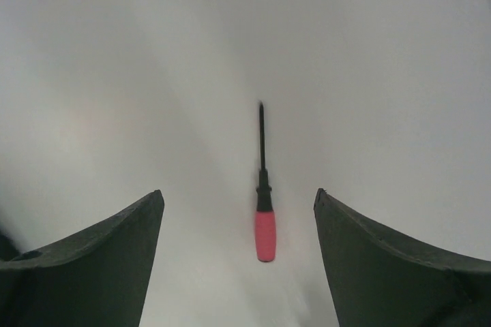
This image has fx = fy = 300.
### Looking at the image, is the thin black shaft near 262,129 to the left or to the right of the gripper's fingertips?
Right.

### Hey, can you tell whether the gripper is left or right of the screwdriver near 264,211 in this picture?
Left.

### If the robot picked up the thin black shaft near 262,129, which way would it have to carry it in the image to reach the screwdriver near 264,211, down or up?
Down.

